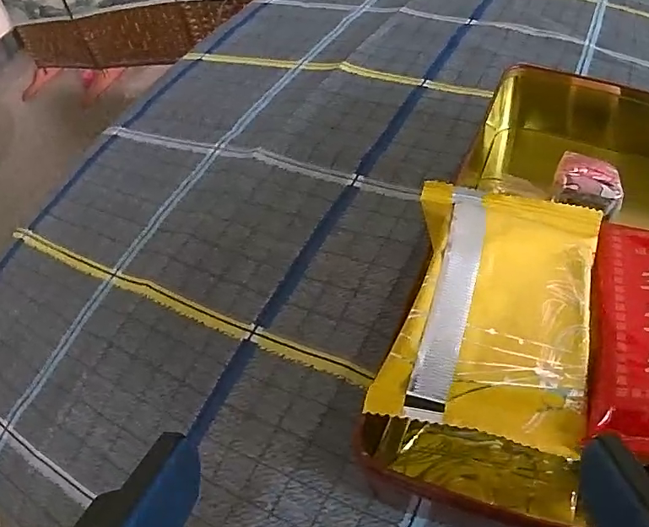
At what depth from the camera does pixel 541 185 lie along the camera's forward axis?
0.885 feet

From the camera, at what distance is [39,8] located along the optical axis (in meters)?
1.58

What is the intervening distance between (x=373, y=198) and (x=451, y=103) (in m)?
0.10

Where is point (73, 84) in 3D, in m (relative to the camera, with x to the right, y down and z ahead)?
(-1.039, -0.733, 1.868)

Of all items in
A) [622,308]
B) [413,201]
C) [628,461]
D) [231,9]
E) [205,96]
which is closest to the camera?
[628,461]

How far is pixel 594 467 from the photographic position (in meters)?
0.09

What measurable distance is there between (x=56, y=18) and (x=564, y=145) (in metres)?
1.93

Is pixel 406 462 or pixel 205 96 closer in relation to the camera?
pixel 406 462

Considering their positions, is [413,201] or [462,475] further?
[413,201]

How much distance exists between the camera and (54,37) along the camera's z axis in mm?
1687

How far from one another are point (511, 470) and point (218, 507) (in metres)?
0.12

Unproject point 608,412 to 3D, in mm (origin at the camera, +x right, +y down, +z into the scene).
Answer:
(87, 46, 139)

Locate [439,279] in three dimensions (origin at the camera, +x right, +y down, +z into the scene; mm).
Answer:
(37, 5, 165)

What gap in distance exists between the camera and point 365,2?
44.8cm

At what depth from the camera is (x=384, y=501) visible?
187 mm

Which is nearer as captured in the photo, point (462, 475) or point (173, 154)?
point (462, 475)

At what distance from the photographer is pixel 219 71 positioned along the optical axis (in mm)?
409

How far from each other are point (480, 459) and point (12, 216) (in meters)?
1.65

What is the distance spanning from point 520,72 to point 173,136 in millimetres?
239

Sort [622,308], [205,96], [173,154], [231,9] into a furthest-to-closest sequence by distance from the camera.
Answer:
[231,9] > [205,96] > [173,154] > [622,308]

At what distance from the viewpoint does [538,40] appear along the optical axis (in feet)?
1.21

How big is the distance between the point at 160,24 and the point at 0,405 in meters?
1.52

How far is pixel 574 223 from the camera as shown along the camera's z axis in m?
0.18
